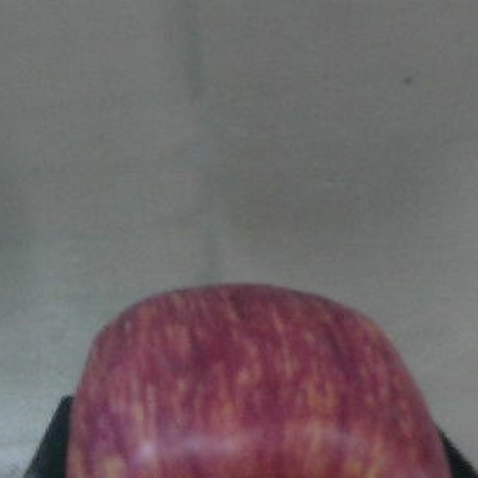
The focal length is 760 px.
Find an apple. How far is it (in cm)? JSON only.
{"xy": [245, 418], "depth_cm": 12.4}
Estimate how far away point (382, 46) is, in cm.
23.3
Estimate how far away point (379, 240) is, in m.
0.24
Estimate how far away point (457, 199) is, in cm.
23.7
